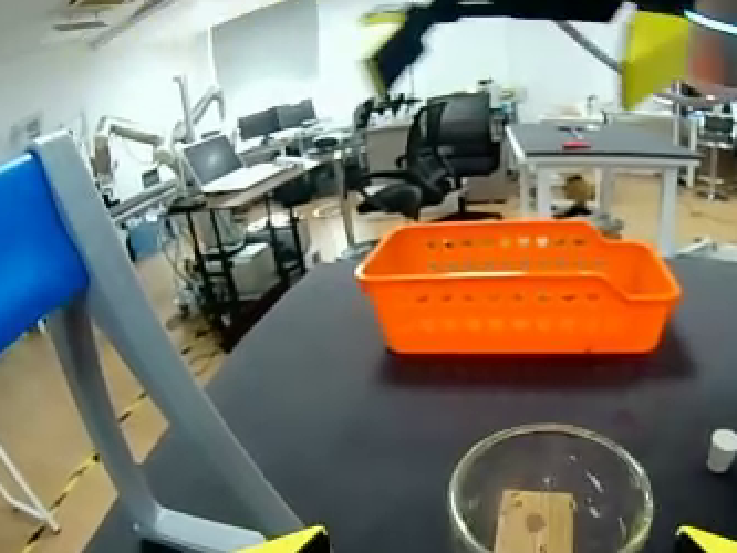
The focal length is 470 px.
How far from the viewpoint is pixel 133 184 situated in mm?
4716

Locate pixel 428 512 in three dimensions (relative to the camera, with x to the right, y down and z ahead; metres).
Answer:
(0.033, 0.151, 0.275)

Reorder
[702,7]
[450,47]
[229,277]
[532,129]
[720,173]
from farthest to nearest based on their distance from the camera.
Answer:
[450,47]
[720,173]
[532,129]
[229,277]
[702,7]

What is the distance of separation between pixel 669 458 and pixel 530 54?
4.975 m

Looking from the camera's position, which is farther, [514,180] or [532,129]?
[514,180]

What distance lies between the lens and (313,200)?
4.963 m

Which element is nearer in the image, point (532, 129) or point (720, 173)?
point (532, 129)

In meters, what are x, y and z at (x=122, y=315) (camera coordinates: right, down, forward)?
(-0.111, 0.011, 0.189)

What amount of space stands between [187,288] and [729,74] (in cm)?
293.5

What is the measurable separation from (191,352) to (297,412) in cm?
212.5

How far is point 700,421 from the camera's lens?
0.921 feet

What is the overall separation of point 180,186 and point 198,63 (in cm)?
393.0

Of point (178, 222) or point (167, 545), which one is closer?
point (167, 545)

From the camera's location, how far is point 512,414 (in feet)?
1.129

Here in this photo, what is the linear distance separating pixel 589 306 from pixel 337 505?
10.25 inches

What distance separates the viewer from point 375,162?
12.851 ft

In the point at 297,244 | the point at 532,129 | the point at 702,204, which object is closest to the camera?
the point at 532,129

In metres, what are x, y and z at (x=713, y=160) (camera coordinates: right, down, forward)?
(3.027, -1.242, 3.392)

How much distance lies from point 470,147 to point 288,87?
3306 mm

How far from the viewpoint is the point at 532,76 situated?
4428 millimetres

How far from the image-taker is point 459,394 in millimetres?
382

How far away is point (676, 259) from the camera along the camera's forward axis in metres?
0.556

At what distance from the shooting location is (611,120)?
13.713 ft
